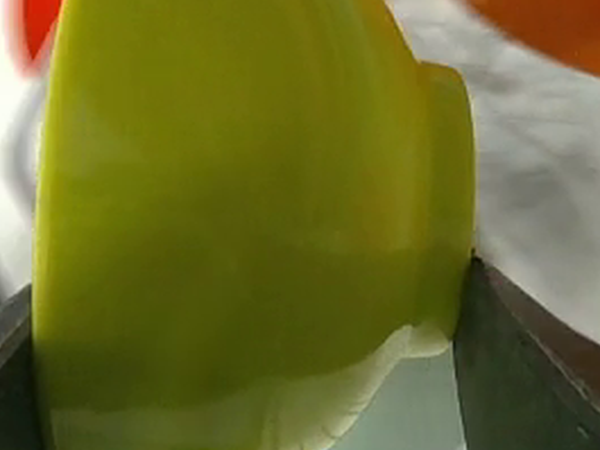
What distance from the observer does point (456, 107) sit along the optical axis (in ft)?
0.455

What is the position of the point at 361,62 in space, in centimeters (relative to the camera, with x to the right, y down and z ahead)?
(0.8, -2.2, 12.1)

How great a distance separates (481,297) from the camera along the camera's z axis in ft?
0.425

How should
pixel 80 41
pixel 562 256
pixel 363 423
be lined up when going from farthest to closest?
pixel 562 256
pixel 363 423
pixel 80 41

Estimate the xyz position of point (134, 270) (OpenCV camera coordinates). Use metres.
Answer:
(-0.020, 0.005, 0.107)

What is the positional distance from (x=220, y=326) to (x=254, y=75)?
0.032 meters

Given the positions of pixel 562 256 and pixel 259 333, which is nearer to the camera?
pixel 259 333

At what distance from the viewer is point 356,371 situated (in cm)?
12.4

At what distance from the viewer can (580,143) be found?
31.3cm

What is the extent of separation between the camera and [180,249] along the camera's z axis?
10.7cm

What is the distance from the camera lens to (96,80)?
0.345 feet

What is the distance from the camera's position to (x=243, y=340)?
0.112 m

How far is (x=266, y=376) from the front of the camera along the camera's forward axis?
0.115m

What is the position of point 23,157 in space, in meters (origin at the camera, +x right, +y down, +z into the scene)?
(-0.169, -0.042, 0.535)

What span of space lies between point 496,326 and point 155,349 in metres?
0.044

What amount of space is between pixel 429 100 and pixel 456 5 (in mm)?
224

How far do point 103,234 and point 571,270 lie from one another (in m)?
0.242

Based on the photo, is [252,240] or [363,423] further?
[363,423]

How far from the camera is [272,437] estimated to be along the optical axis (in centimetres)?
12.1

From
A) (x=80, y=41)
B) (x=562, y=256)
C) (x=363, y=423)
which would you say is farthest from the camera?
(x=562, y=256)

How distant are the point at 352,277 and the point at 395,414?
0.451 ft
